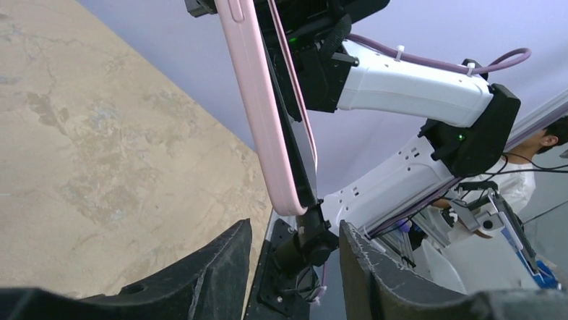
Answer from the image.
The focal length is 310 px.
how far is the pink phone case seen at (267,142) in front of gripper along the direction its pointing 1.1 cm.
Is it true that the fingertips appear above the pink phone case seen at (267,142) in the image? No.
